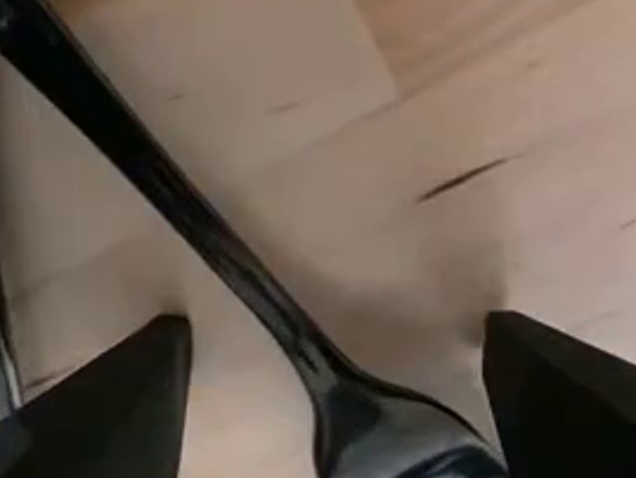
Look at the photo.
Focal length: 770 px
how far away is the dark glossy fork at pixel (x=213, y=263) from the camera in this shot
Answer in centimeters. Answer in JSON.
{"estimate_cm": 10.2}
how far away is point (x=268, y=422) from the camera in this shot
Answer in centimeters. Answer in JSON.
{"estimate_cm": 12.0}
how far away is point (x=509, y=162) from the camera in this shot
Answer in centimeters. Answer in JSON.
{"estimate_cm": 9.7}
